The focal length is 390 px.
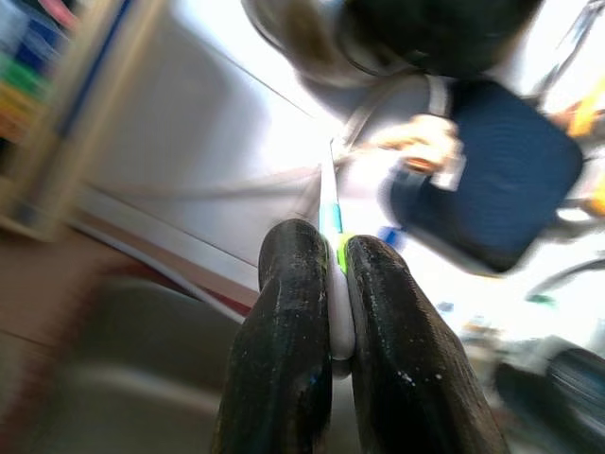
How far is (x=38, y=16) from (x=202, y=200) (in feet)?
0.93

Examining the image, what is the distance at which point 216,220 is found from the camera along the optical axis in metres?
0.56

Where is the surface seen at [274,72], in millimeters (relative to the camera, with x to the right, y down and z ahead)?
(-44, -214, 532)

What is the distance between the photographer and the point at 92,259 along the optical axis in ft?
1.37

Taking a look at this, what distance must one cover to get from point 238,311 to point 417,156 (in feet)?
0.99

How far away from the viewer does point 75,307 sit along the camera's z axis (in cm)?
33.9

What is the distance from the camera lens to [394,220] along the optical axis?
638 mm

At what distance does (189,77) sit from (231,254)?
0.26 metres

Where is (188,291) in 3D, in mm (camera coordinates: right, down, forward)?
(-152, 85, 492)

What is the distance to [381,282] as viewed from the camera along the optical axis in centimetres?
7.1

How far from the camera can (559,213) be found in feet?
1.98

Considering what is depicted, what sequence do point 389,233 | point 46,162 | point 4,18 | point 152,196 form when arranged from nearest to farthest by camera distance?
1. point 4,18
2. point 46,162
3. point 152,196
4. point 389,233

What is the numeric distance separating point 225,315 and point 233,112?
0.28 m

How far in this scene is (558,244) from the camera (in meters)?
0.70

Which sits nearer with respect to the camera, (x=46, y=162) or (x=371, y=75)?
(x=46, y=162)

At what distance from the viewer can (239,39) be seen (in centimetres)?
50.8

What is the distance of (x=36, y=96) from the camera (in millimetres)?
315

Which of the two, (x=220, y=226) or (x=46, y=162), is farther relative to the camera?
(x=220, y=226)

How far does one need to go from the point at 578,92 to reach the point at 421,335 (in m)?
0.73

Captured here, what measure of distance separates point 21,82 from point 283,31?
0.28 metres

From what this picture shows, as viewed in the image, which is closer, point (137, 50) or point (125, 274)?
point (137, 50)

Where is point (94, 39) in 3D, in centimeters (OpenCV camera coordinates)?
(-17.7, -15.5, 31.5)

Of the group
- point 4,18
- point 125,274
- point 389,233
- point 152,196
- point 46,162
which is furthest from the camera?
point 389,233
